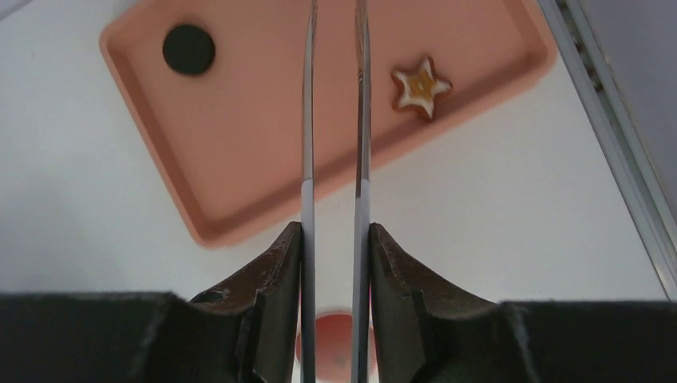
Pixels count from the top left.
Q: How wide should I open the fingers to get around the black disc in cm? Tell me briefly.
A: Somewhere near 4.9cm.
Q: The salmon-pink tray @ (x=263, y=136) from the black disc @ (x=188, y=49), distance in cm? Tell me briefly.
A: 10.2cm or so.
